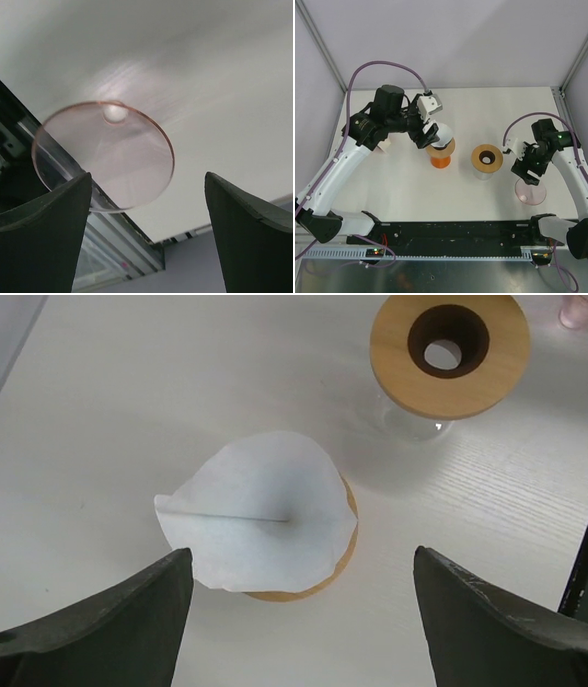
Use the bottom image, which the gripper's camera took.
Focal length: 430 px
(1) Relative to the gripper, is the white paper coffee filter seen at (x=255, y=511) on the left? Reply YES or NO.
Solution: YES.
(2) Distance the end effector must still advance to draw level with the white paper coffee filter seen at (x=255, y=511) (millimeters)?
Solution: The fingertips would draw level with the white paper coffee filter seen at (x=255, y=511) after a forward move of 71 millimeters.
